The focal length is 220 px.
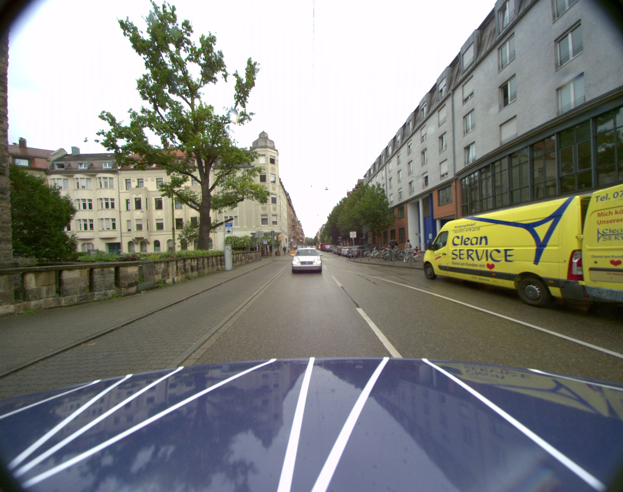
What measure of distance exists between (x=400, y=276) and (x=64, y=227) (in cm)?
1747

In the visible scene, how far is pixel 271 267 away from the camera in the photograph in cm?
1810

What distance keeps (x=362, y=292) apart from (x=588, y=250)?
5244mm

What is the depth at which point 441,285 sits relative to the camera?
8812 millimetres

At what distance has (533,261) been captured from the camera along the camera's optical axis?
16.5 ft

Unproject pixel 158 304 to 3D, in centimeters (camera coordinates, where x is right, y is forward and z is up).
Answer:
(-458, 650, -167)

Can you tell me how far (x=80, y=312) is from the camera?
19.0 ft

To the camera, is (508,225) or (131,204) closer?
(508,225)

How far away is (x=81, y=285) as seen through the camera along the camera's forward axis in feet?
19.6

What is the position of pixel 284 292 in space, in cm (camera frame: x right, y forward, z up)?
(-101, 789, -160)

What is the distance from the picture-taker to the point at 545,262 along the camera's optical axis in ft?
15.7

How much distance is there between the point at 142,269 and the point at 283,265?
11.4m

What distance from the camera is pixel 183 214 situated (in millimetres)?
38044

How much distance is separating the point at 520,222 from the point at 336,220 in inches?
2007

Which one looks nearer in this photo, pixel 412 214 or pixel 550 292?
pixel 550 292

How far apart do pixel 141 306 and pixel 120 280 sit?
4.24ft

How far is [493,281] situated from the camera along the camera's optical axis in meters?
6.15

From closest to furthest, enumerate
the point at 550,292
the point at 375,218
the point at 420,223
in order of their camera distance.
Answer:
the point at 550,292 < the point at 420,223 < the point at 375,218

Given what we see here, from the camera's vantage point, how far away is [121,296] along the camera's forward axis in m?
6.82

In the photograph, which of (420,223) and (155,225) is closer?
(420,223)

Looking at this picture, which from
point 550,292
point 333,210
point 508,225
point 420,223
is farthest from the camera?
point 333,210

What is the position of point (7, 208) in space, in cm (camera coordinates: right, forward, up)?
(-962, 690, 126)

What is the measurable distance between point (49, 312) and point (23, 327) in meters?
0.79
